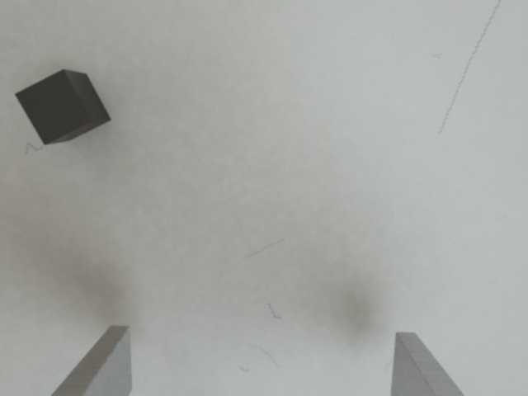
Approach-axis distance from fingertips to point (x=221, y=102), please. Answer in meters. 0.018 meters
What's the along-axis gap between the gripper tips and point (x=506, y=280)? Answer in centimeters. 2.2 centimeters
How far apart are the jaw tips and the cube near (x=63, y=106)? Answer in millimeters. 103 millimeters
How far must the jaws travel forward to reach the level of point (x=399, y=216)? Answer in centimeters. 2.1 centimeters
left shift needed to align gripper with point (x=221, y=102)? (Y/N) Y
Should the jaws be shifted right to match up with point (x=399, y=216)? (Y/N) Y
